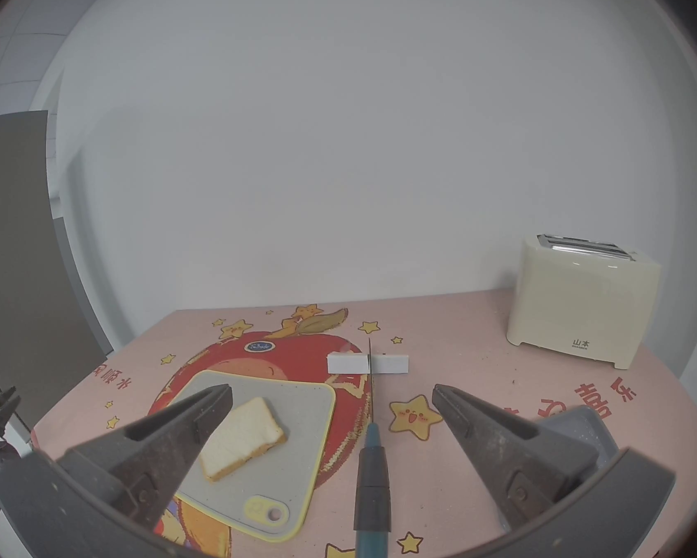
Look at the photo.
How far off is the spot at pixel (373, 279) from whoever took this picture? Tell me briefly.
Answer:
The spot at pixel (373, 279) sits about 43.8 centimeters away.
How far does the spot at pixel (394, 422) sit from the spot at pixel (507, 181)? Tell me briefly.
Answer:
Close to 45.5 centimeters.
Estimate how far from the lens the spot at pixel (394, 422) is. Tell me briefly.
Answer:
18.3 centimeters, roughly.
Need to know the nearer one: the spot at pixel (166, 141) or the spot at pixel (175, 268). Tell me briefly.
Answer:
I'd say the spot at pixel (166, 141).
